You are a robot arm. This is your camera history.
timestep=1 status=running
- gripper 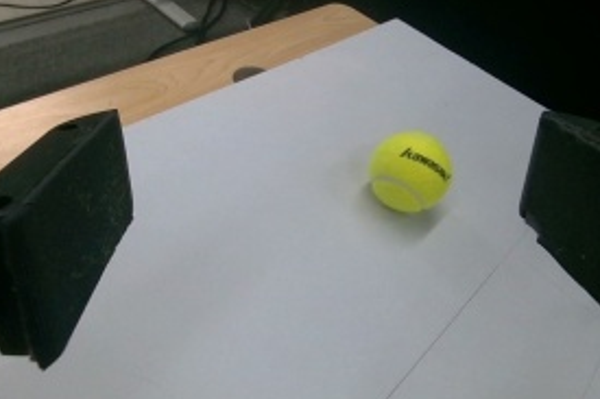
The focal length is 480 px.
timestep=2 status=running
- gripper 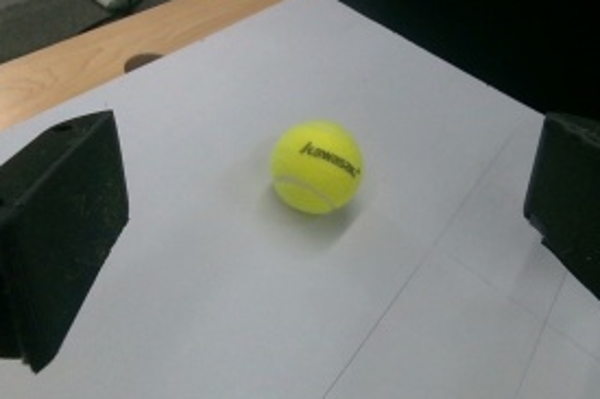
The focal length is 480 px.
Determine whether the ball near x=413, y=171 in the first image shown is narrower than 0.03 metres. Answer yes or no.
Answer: no
